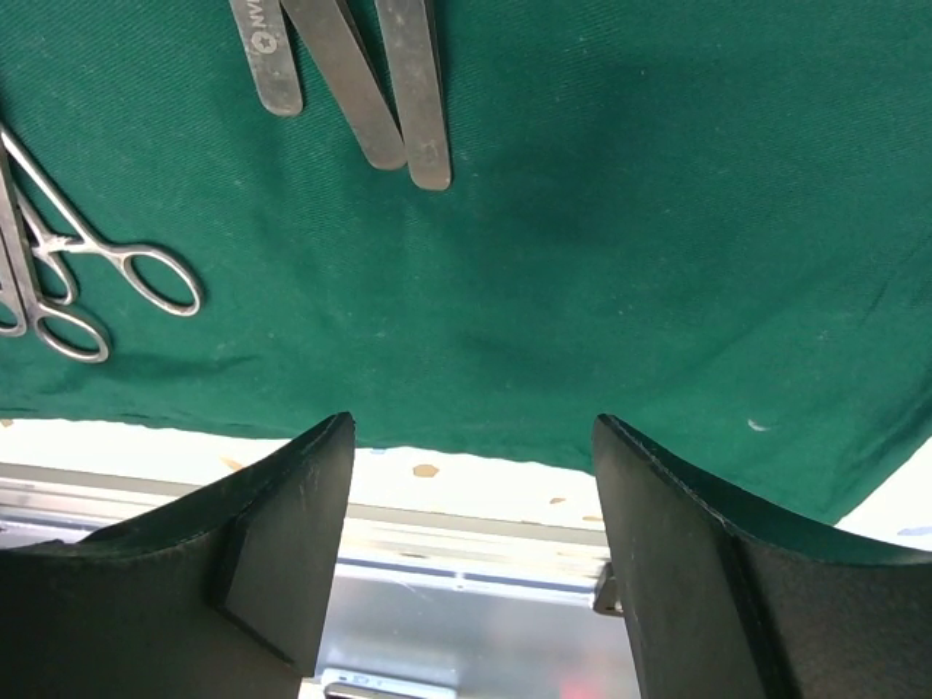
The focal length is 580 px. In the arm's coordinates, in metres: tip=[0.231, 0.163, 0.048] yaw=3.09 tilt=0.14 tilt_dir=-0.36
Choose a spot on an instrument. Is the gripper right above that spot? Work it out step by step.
Instrument: pixel (34, 306)
Going straight down, the gripper lands at: (490, 320)
Error right in the image: about -0.158 m
Error up in the image: about -0.009 m, ignoring height (the point only appears above the landing spot because of the viewpoint)
Image right, in the arm's axes = (cos(yaw), sin(yaw)) = (cos(3.09), sin(3.09)) = (-0.999, 0.052)
Image up, in the arm's axes = (-sin(yaw), cos(yaw)) = (-0.052, -0.999)
Move = error right * image right + error up * image up = -0.158 * (-0.999, 0.052) + (-0.009) * (-0.052, -0.999) = (0.158, 0.001) m
Target = tip + move = (0.231, 0.163) + (0.158, 0.001) = (0.389, 0.164) m
Distance to move = sqrt(0.158^2 + 0.001^2) = 0.158 m
Lined up (within 0.02 m)? 0.158 >= 0.02, so no
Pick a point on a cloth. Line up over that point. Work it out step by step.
Cloth: pixel (674, 241)
Going straight down, the gripper lands at: (490, 320)
Error right in the image: about 0.047 m
Error up in the image: about 0.035 m
Image right, in the arm's axes = (cos(yaw), sin(yaw)) = (cos(3.09), sin(3.09)) = (-0.999, 0.052)
Image up, in the arm's axes = (-sin(yaw), cos(yaw)) = (-0.052, -0.999)
Move = error right * image right + error up * image up = 0.047 * (-0.999, 0.052) + 0.035 * (-0.052, -0.999) = (-0.049, -0.033) m
Target = tip + move = (0.231, 0.163) + (-0.049, -0.033) = (0.182, 0.130) m
Distance to move = sqrt((-0.049)^2 + (-0.033)^2) = 0.059 m
Lined up to begin with (within 0.02 m)? 0.059 >= 0.02, so no
